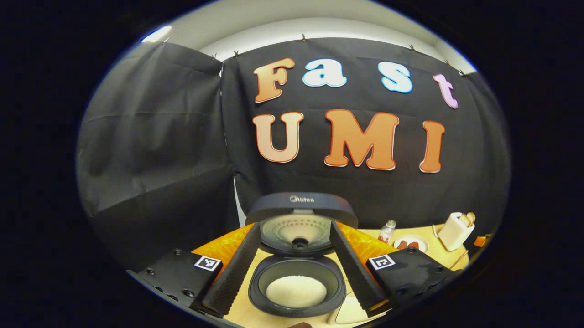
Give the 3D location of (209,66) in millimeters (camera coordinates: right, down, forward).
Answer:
(-635, -862, 734)

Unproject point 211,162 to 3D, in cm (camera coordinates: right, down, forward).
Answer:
(-49.4, -1.4, 79.6)

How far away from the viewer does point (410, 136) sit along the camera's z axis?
48.0 cm

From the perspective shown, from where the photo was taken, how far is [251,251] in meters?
0.104

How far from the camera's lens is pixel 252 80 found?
2.660ft

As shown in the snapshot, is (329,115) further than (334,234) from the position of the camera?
Yes

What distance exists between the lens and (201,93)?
28.03 inches

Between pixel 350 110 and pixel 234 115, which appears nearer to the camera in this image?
pixel 350 110

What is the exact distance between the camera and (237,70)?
842mm

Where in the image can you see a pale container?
(351, 314)

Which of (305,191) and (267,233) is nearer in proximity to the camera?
(267,233)

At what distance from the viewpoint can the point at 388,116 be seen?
1.702ft

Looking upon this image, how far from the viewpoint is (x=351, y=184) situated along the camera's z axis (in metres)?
0.671

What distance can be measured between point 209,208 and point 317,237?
752mm

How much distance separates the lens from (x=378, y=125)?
551mm

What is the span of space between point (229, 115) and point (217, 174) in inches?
18.75

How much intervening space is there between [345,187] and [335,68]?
27.94 inches

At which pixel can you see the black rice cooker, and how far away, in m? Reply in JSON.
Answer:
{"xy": [296, 273], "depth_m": 0.325}

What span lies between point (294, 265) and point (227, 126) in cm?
98.4
